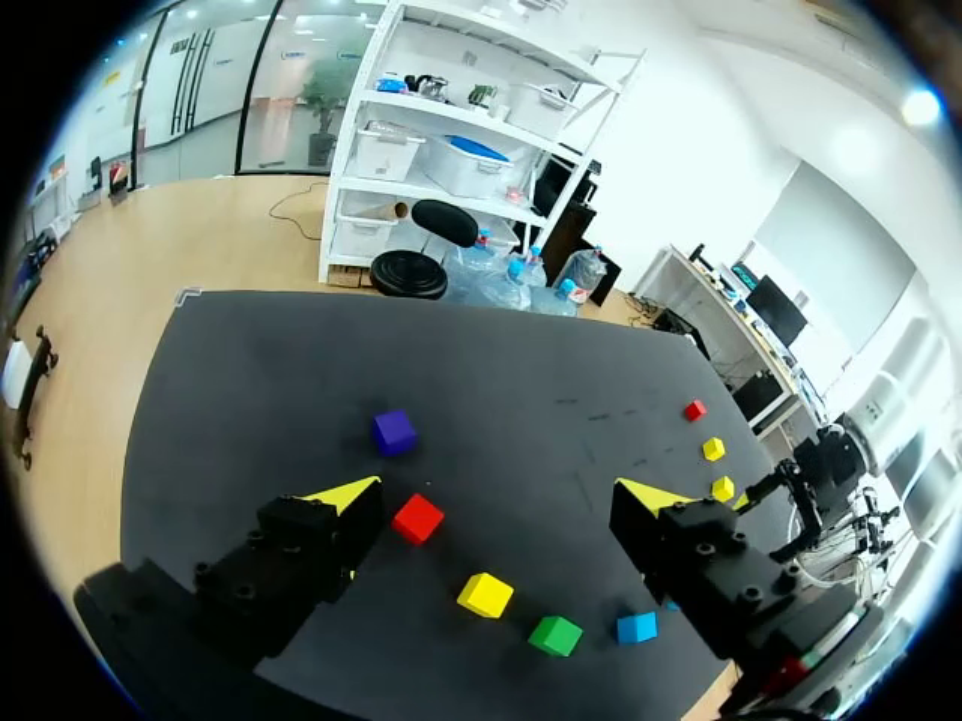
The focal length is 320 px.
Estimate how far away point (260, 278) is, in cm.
123.5
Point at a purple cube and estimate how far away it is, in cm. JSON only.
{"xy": [394, 430], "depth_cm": 26.5}
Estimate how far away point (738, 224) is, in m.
2.303
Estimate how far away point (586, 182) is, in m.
1.711
